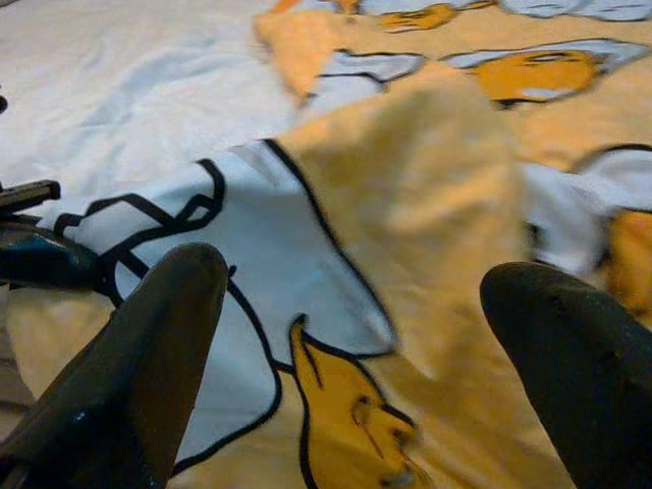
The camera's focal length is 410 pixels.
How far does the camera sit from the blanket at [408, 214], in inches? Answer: Around 10.2 inches.
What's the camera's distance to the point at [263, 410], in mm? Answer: 216 millimeters or so.
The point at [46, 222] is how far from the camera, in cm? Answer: I'd estimate 21.3 centimeters.
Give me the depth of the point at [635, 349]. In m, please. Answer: Roughly 0.063 meters from the viewpoint.
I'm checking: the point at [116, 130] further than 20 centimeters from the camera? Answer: Yes
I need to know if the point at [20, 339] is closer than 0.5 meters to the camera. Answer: Yes
